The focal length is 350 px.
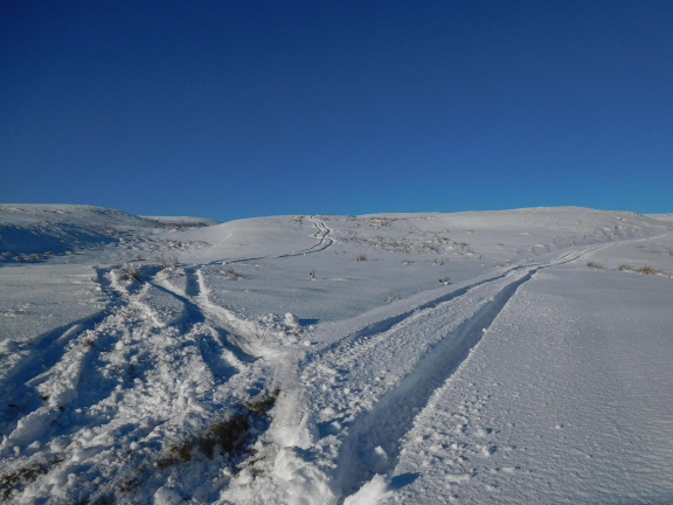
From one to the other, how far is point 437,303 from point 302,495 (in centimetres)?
519

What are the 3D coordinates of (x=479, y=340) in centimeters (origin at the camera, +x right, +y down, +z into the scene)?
(195, 121, 482)

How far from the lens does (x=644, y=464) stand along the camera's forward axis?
2120 millimetres

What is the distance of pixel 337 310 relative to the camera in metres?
6.14

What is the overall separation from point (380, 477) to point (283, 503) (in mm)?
614

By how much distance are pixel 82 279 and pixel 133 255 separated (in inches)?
244

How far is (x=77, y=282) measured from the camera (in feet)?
23.1

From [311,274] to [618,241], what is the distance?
27.4 m

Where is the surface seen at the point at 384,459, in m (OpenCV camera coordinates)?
(0.35, 1.50, 2.56)

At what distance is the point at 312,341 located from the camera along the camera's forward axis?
4545 millimetres

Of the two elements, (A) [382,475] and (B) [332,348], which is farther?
(B) [332,348]

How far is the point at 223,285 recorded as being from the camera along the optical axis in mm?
7666

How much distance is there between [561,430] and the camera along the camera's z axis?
8.48 ft

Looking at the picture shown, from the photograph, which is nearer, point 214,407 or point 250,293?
point 214,407

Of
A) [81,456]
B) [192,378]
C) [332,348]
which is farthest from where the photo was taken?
[332,348]

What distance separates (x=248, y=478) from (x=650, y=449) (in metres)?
2.62

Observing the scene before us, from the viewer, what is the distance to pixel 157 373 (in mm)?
3813

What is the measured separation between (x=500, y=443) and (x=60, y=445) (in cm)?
330

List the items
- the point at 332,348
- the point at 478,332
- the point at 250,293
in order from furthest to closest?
the point at 250,293 > the point at 478,332 > the point at 332,348

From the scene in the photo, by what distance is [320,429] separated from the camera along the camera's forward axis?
2.78 m

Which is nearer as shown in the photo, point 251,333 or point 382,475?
point 382,475

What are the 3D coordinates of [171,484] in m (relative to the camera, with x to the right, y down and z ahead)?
(-1.11, 1.56, 2.37)

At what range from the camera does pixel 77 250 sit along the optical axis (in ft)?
45.8
